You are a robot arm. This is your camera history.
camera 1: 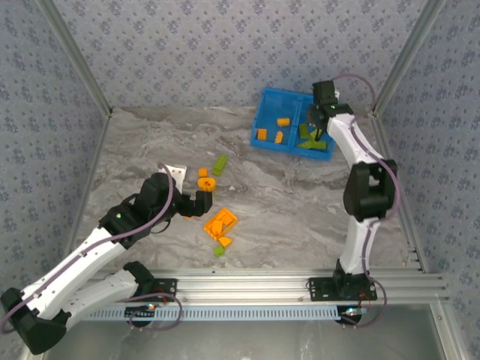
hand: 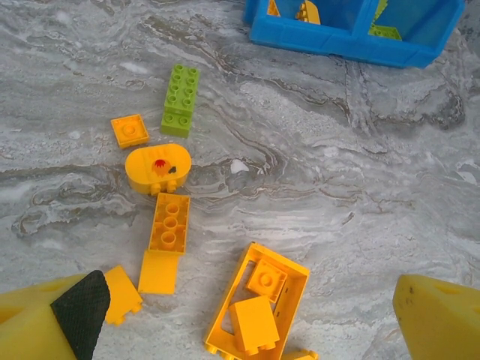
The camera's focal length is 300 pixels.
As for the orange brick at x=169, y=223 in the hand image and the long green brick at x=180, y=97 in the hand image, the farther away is the long green brick.
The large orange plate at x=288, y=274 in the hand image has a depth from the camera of 11.8 inches.
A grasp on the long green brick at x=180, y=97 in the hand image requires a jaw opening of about 1.2 inches.
